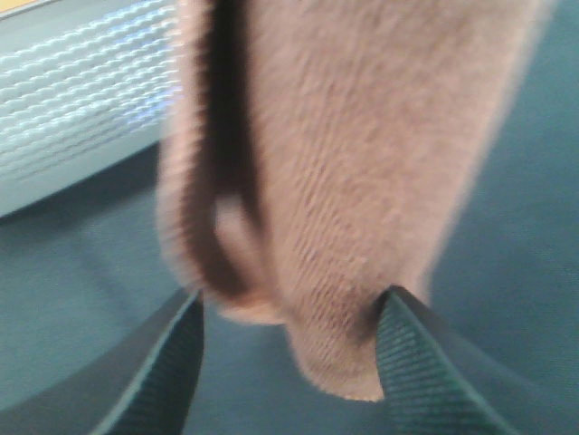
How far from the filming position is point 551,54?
402 mm

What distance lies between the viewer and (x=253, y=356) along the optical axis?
264 mm

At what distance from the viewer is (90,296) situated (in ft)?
0.97

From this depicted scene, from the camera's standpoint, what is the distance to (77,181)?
357 mm

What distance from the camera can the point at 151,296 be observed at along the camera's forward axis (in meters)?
0.30

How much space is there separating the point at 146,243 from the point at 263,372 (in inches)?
4.98

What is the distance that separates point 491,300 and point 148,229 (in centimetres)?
23.5

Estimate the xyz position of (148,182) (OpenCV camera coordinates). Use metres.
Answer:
(-0.109, -0.015, 0.352)

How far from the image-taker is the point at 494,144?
34.8 centimetres

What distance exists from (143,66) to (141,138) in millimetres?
64

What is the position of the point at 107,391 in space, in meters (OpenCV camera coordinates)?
(-0.029, 0.030, 0.073)

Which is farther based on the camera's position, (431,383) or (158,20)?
(158,20)

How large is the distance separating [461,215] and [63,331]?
0.887ft

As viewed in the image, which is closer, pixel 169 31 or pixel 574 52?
pixel 169 31

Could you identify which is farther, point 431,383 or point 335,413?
point 335,413

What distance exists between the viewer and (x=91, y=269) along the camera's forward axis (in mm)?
309

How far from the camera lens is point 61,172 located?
1.125 feet
